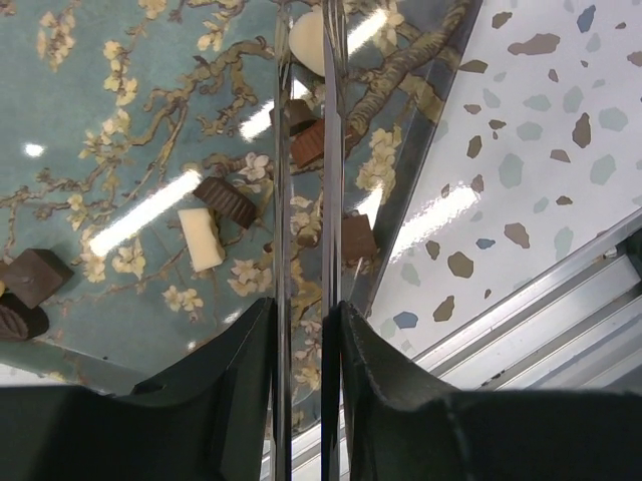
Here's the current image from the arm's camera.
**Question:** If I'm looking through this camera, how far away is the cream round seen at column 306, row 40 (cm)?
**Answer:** Roughly 21.1 cm.

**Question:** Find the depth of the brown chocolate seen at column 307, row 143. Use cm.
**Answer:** Roughly 20.9 cm.

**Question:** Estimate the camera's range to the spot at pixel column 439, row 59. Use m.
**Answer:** Roughly 0.225 m.

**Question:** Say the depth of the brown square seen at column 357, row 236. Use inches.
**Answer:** Roughly 8.8 in.

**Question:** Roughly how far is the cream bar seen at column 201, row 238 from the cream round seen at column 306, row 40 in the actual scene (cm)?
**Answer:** Roughly 12.3 cm.

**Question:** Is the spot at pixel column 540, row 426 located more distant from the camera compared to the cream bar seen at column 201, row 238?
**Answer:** No.

